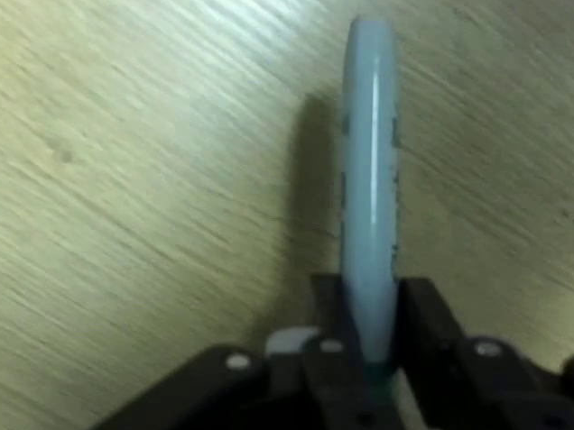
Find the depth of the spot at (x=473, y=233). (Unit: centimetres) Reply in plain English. Relative to the camera, the spot at (x=473, y=233) sits at a depth of 24.1 centimetres.
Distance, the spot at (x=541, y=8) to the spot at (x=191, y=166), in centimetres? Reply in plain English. In the real scene, the spot at (x=541, y=8) and the spot at (x=191, y=166) are separated by 12.9 centimetres, point to point.
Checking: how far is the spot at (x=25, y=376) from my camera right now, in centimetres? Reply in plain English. The distance from the camera to the spot at (x=25, y=376) is 22.8 centimetres.
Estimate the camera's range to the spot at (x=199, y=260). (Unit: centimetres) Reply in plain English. The z-distance from the camera to the spot at (x=199, y=260) is 23.1 centimetres.
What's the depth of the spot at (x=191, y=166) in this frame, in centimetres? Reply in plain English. The depth at the spot at (x=191, y=166) is 22.7 centimetres.
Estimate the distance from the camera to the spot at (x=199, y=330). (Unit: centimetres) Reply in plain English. The z-distance from the camera to the spot at (x=199, y=330) is 23.3 centimetres.
